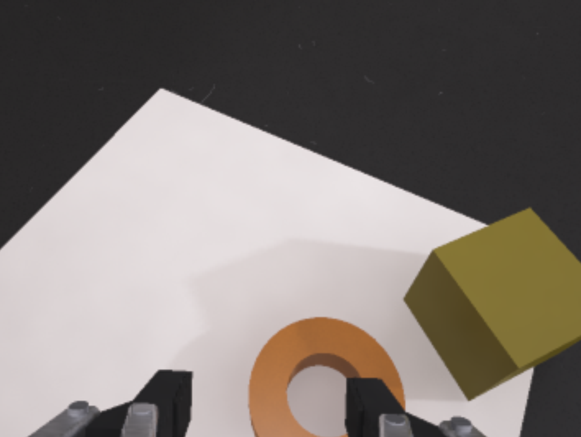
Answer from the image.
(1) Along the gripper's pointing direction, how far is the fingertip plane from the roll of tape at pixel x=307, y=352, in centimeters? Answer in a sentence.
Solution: Depth-wise, along the approach, the roll of tape at pixel x=307, y=352 lies in front of the fingers by 6.3 cm.
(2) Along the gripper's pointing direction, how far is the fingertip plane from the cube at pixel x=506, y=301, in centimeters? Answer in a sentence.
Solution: Depth-wise, along the approach, the cube at pixel x=506, y=301 lies in front of the fingers by 4.5 cm.
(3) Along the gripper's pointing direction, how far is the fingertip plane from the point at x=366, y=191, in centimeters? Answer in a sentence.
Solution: Depth-wise, along the approach, the point at x=366, y=191 lies in front of the fingers by 13.8 cm.
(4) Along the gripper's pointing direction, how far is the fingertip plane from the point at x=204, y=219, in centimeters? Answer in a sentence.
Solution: Depth-wise, along the approach, the point at x=204, y=219 lies in front of the fingers by 12.3 cm.
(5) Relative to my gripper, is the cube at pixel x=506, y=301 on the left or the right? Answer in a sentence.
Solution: The lateral correction needed for the cube at pixel x=506, y=301 is to the right.
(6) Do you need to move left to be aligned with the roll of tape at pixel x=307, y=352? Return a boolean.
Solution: false
